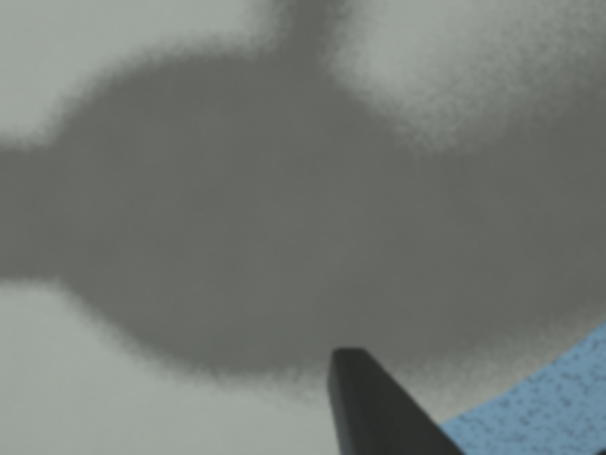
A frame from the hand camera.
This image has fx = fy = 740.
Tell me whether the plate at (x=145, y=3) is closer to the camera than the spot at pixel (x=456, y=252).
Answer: Yes
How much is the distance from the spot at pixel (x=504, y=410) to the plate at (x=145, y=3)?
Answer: 15.4 cm
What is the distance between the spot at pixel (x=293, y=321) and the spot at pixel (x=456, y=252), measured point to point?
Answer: 4.1 cm
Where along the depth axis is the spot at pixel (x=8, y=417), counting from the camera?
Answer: 18.3 cm
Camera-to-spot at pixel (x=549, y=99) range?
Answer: 14.4 cm
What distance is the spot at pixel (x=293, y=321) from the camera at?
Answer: 18.1 cm
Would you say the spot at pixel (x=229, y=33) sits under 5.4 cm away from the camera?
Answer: No
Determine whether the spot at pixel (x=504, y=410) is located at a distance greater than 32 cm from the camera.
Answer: No
